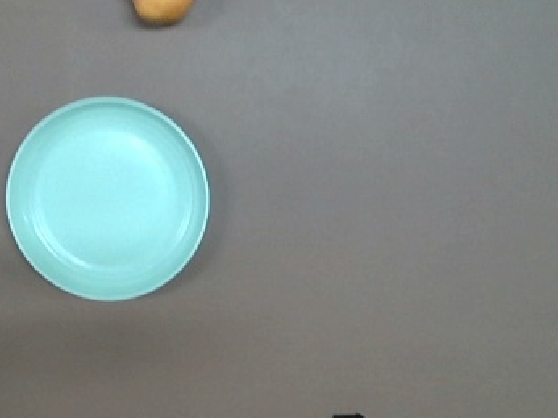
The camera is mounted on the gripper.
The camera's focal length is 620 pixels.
[request] Taking depth into account, what's the distance between the spot at pixel x=353, y=355 and the spot at pixel x=499, y=197 (inches)? Tell me briefly.
[reply] About 8.6 inches apart.
[request] What's the z-distance of the spot at pixel x=528, y=309 from the camera (inches)? Tell me briefly.
[reply] Around 26.9 inches.
[request] Is the spot at pixel x=408, y=352 more than 10 inches from where the picture was taken?
[reply] Yes
[request] Between the spot at pixel x=541, y=163 and the spot at pixel x=99, y=257, how far is it (inches)? Tell me briefly.
[reply] Close to 18.0 inches.
[request] Please report the distance between the lens and the spot at pixel x=499, y=197. Give it in inches. Tell me briefly.
[reply] Maybe 26.2 inches.
[request] Compute the depth of the spot at pixel x=99, y=257 in camera coordinates. Give it in inches. Tell me briefly.
[reply] Estimated at 23.8 inches.
[request] Say how far the spot at pixel x=528, y=309 is from the spot at pixel x=123, y=286. Give it in inches. Tell me briefly.
[reply] roughly 16.5 inches
[request] Along the viewing direction, how far away is the spot at pixel x=353, y=355 (inches)? Tell me briefly.
[reply] Roughly 26.0 inches.
